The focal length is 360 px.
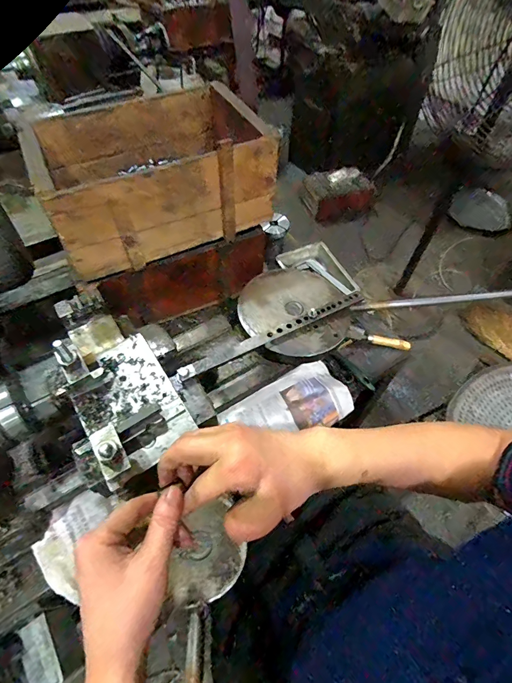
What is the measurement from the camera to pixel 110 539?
25.7cm

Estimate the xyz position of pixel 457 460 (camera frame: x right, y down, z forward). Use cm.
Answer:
(17.8, 10.5, 31.7)

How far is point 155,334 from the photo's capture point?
0.568 metres

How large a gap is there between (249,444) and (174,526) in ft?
0.272

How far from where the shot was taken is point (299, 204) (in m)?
2.258

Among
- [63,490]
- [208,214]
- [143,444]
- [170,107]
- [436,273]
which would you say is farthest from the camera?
[436,273]

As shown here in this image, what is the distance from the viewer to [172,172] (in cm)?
51.3

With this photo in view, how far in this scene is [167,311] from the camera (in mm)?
721

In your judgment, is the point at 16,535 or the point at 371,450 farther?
the point at 16,535

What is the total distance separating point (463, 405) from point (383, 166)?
1.750 metres

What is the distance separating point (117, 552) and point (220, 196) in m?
0.507

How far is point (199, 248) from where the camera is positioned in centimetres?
66.5

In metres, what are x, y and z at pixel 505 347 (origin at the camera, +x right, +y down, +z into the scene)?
(1.152, 0.026, 1.655)

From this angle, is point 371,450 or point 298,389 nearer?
point 371,450

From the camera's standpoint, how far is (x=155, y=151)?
688 mm

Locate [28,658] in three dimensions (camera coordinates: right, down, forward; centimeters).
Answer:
(-31.1, 43.2, 49.0)

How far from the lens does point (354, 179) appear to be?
2.056 meters

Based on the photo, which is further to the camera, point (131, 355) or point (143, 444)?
point (131, 355)

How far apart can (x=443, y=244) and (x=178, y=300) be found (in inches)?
67.82

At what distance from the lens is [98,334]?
545 mm

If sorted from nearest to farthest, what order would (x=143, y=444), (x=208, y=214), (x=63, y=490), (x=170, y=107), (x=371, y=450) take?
(x=371, y=450), (x=143, y=444), (x=63, y=490), (x=208, y=214), (x=170, y=107)

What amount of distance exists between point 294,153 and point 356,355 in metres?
1.900

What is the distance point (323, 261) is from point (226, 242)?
29.4cm
